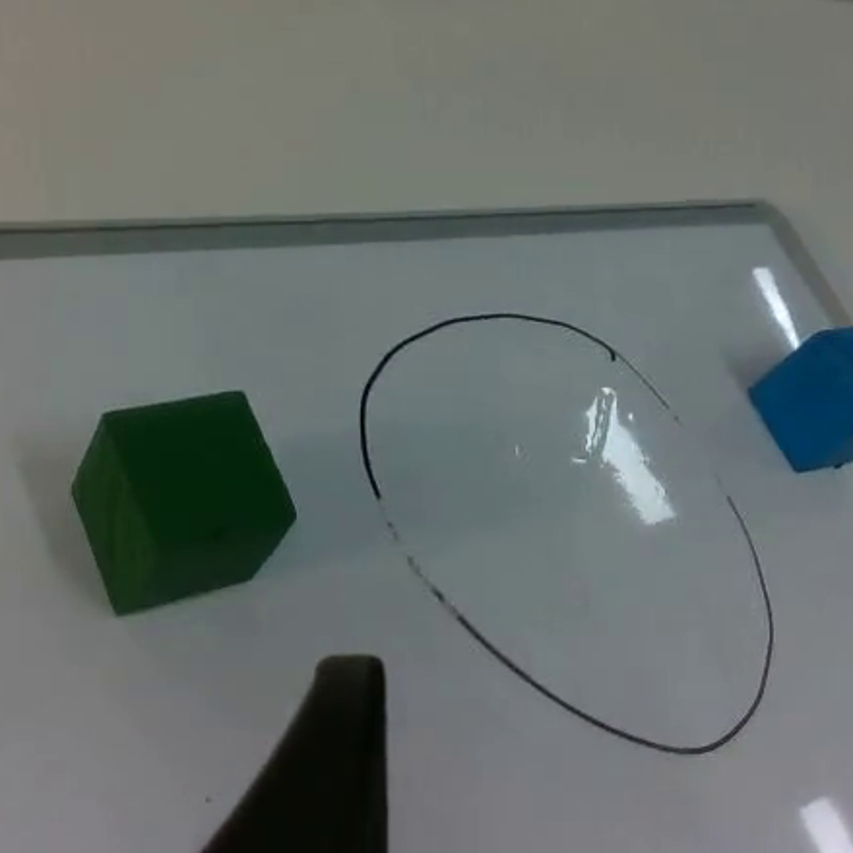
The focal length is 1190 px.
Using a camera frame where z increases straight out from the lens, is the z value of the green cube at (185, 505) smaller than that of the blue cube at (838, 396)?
yes
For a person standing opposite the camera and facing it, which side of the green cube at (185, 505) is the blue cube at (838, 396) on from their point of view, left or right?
left
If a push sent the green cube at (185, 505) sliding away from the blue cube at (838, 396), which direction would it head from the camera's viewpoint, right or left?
left
